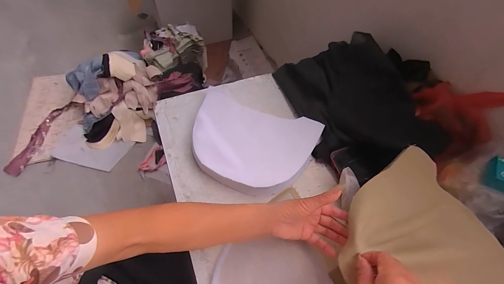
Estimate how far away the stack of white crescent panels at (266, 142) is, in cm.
49.8
